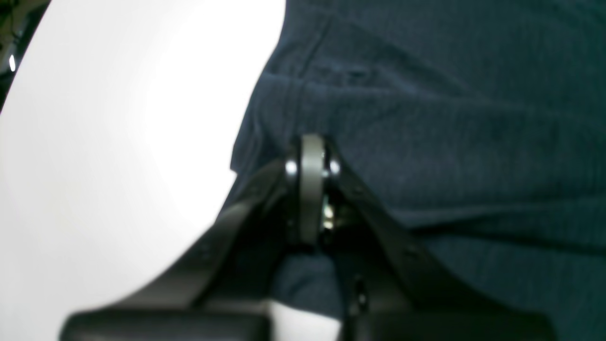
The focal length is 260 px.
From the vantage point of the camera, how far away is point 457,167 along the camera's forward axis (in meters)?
0.124

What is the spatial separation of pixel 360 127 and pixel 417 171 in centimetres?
3.7

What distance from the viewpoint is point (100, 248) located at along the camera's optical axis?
15.6 cm

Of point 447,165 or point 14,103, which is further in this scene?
point 14,103

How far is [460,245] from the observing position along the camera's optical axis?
113 millimetres

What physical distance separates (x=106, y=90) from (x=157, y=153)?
0.264 ft

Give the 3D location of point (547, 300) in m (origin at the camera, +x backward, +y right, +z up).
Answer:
(-0.104, 0.098, -0.052)

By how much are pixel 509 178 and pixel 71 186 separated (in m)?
0.262

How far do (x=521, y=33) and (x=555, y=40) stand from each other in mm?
16

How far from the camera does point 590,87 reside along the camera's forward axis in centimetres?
12.1

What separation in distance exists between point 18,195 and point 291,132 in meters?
0.208

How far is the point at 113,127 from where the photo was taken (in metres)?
0.183

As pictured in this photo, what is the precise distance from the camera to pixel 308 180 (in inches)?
3.76

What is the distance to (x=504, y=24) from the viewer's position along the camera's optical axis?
140mm

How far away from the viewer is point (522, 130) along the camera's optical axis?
0.123 meters

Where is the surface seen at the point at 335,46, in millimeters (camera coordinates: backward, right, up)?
(-163, 17, 80)

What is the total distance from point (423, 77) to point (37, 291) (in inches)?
10.43

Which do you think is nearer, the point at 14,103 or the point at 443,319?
the point at 443,319

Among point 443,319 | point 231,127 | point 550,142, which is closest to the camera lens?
point 443,319

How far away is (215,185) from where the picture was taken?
15.1 cm

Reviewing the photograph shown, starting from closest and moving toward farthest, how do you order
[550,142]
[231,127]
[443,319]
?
[443,319] → [550,142] → [231,127]

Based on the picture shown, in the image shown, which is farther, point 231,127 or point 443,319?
point 231,127

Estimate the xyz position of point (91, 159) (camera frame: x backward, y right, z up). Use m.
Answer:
(-0.178, -0.152, 0.009)
